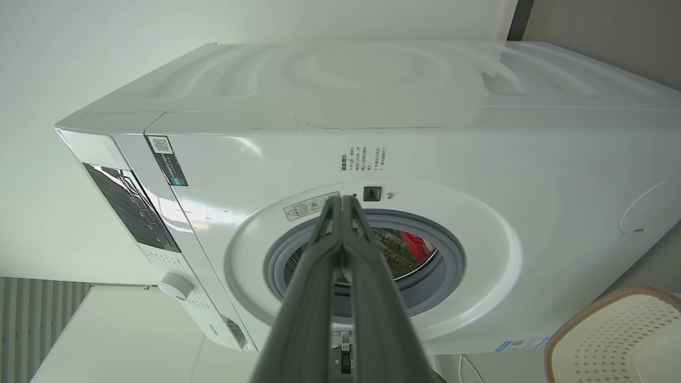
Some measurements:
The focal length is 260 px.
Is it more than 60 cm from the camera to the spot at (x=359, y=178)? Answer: No.
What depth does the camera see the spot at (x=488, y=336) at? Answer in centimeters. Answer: Approx. 58.3 cm.
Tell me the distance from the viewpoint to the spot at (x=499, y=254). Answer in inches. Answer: Approx. 16.6 in.
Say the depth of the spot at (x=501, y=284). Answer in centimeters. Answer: Approx. 46.4 cm.
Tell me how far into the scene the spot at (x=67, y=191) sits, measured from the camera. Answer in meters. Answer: Approx. 1.089 m.
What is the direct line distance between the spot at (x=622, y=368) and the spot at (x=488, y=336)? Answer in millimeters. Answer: Approx. 231 mm.
